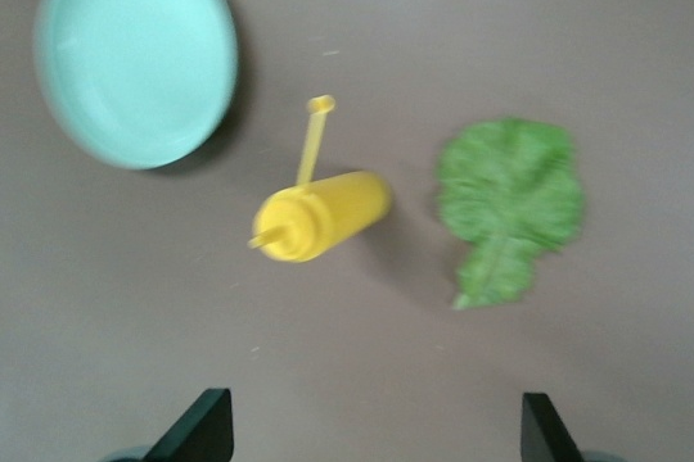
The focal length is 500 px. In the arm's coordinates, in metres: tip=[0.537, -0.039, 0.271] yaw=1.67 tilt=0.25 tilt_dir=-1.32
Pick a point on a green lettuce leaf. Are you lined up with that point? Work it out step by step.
Green lettuce leaf: pixel (510, 202)
Where the gripper would land: (473, 248)
Offset right in the image ≈ 0.029 m
Offset up in the image ≈ 0.038 m
Image right, in the arm's axes = (cos(yaw), sin(yaw)) = (cos(1.67), sin(1.67)) = (-0.099, 0.995)
Image up, in the arm's axes = (-sin(yaw), cos(yaw)) = (-0.995, -0.099)
Move = offset right × image right + offset up × image up = 0.029 × (-0.099, 0.995) + 0.038 × (-0.995, -0.099) = (-0.041, 0.025) m
Target = tip + move = (0.537, -0.039) + (-0.041, 0.025) = (0.496, -0.014) m
Length of the move = √((-0.041)² + 0.025²) = 0.048 m
Lined up (within 0.02 m)? 0.048 ≥ 0.02, so no
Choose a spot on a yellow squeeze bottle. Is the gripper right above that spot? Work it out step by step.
Yellow squeeze bottle: pixel (319, 216)
Where the gripper would land: (473, 248)
Offset right in the image ≈ -0.082 m
Offset up in the image ≈ 0.042 m
Image right, in the arm's axes = (cos(yaw), sin(yaw)) = (cos(1.67), sin(1.67)) = (-0.099, 0.995)
Image up, in the arm's axes = (-sin(yaw), cos(yaw)) = (-0.995, -0.099)
Move = offset right × image right + offset up × image up = -0.082 × (-0.099, 0.995) + 0.042 × (-0.995, -0.099) = (-0.034, -0.086) m
Target = tip + move = (0.537, -0.039) + (-0.034, -0.086) = (0.503, -0.125) m
Length of the move = √((-0.034)² + (-0.086)²) = 0.092 m
Lined up (within 0.02 m)? 0.092 ≥ 0.02, so no
